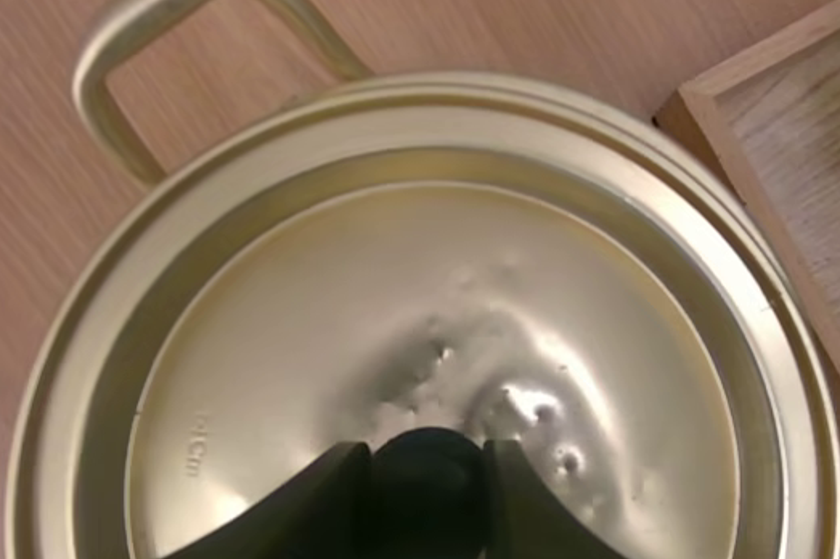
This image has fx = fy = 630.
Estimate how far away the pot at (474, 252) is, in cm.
13.3
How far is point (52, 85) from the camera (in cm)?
20.3
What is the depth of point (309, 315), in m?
0.143
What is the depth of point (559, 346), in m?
0.146
